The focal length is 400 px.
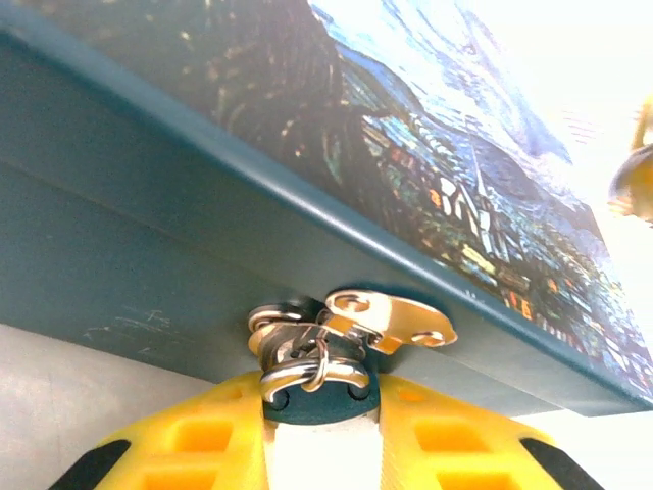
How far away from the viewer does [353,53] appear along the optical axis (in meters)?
0.077

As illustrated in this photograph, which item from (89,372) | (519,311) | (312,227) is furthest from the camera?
(89,372)

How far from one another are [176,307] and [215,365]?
0.030m

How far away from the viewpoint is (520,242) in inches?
3.45

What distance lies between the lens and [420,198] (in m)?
0.070

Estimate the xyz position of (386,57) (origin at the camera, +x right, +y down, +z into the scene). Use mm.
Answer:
(14, -40, 85)

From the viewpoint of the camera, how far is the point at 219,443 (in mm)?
71

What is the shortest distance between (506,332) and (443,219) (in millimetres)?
23

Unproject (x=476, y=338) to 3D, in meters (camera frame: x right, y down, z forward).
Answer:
(0.028, 0.016, 0.071)

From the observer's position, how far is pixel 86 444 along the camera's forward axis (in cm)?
9.0

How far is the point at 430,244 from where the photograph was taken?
65 mm

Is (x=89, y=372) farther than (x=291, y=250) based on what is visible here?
Yes

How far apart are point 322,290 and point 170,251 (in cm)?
2.6

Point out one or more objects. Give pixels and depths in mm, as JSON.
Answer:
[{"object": "padlock", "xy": [315, 380], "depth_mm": 76}, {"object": "shiny hasp", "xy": [392, 320], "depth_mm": 66}]

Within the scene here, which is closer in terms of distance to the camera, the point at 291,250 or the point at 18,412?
the point at 291,250

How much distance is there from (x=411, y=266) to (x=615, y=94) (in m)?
0.656

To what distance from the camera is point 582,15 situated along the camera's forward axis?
55.0 cm

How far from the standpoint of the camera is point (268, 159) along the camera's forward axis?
0.050 meters
